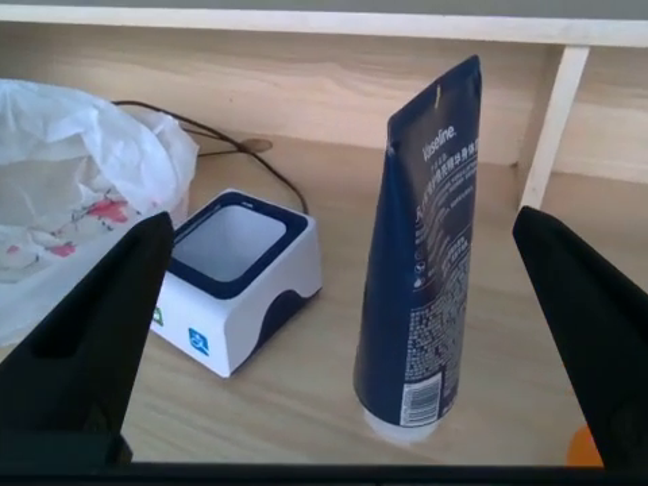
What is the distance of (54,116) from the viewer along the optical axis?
0.479m

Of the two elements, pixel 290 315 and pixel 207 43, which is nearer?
pixel 290 315

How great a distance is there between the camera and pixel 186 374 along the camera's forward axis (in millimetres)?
300

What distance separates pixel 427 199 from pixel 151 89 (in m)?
0.603

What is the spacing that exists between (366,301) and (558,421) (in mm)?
165

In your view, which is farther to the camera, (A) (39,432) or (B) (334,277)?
(B) (334,277)

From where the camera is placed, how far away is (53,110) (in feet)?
1.560

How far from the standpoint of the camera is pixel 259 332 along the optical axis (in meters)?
0.300

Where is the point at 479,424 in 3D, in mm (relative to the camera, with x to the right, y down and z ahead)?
(93, 108, 265)

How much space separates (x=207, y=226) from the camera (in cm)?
33.2

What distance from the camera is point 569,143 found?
1.514ft

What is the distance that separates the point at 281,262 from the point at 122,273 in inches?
8.06

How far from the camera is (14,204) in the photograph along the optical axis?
0.484 meters

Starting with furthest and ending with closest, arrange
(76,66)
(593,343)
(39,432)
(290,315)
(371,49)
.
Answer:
(76,66)
(371,49)
(290,315)
(593,343)
(39,432)

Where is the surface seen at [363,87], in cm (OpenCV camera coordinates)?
(4.8, -18.6, 52.9)

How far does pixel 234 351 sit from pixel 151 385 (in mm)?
65

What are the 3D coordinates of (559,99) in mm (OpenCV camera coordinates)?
(197, -120, 372)

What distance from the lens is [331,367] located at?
301 millimetres

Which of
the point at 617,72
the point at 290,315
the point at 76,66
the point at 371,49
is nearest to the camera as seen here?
the point at 290,315

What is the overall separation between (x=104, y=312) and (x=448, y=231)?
0.420ft

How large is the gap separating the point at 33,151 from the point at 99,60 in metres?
0.210

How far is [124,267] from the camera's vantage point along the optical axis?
93mm

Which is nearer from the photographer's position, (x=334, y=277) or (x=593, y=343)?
(x=593, y=343)
